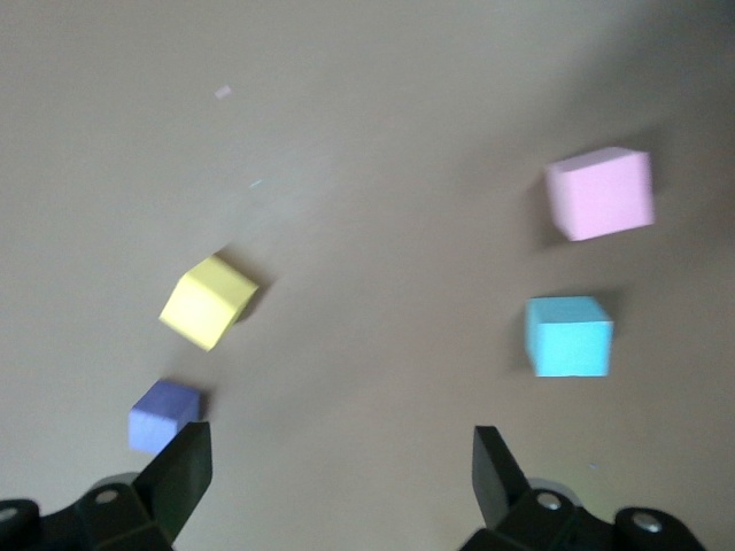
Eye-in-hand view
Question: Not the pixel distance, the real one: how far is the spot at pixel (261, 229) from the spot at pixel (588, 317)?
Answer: It's about 34.0cm.

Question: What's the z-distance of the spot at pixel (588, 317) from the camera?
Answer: It's roughly 41.6cm from the lens.

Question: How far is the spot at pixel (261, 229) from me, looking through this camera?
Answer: 47.7cm.

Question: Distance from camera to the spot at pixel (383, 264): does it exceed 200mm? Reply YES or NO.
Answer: YES

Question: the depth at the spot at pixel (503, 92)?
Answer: That's 39.8cm.

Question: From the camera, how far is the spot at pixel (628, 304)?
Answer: Looks like 45.5cm.

